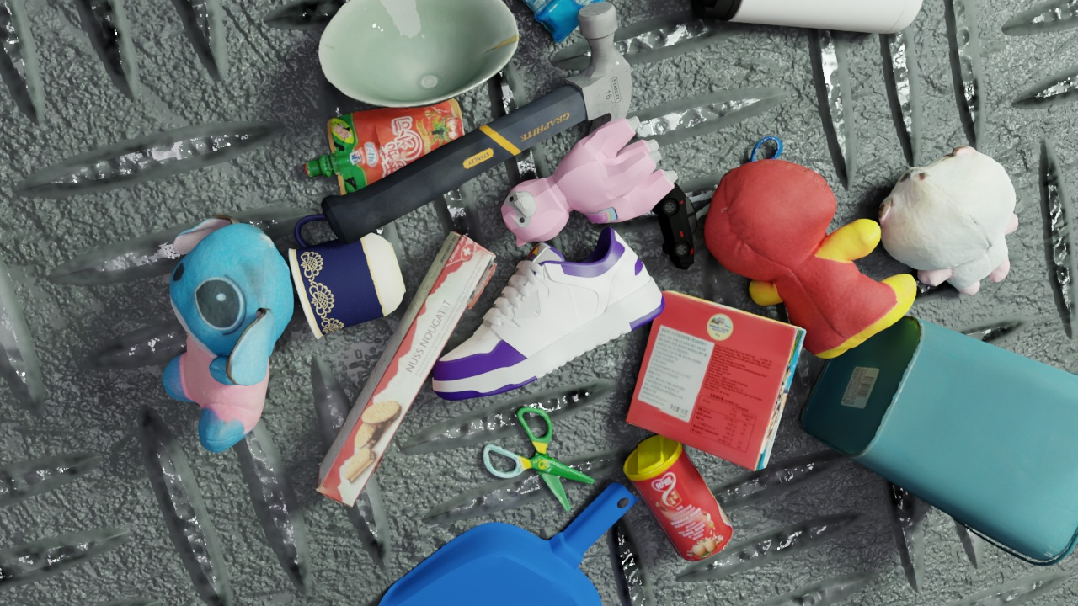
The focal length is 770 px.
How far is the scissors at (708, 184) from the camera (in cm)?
80.9
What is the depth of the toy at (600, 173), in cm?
73.1
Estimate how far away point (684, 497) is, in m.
0.78
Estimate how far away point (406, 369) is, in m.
0.72
